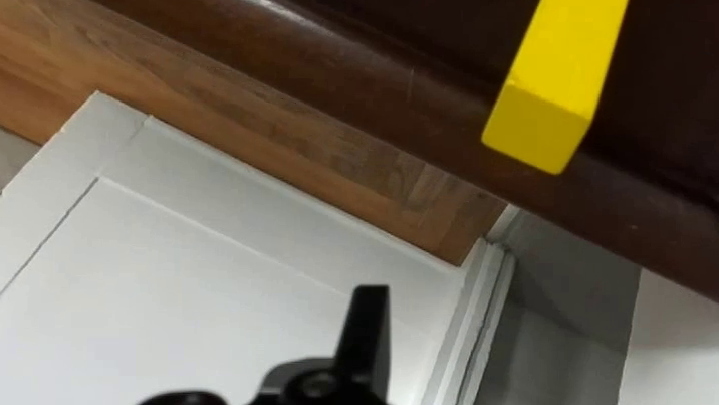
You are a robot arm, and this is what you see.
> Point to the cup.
The camera can't see the cup from here.
> Locate the block with one point.
(568,42)
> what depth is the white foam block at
I'd need a view that shows the white foam block, and this one doesn't.
